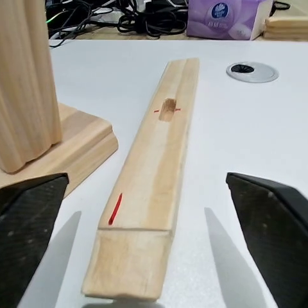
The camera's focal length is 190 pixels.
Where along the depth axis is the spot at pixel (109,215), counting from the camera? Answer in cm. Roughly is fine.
In this image, the depth of the spot at pixel (109,215) is roughly 9 cm.
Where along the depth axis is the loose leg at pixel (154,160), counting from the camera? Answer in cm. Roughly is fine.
In this image, the depth of the loose leg at pixel (154,160) is roughly 12 cm.
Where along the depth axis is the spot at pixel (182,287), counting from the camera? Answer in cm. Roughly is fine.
In this image, the depth of the spot at pixel (182,287) is roughly 9 cm.
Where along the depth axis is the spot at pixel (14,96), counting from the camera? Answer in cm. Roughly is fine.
In this image, the depth of the spot at pixel (14,96) is roughly 10 cm.
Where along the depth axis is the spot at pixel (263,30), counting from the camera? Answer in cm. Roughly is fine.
In this image, the depth of the spot at pixel (263,30) is roughly 37 cm.
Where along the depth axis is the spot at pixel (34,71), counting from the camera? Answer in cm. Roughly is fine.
In this image, the depth of the spot at pixel (34,71) is roughly 10 cm.
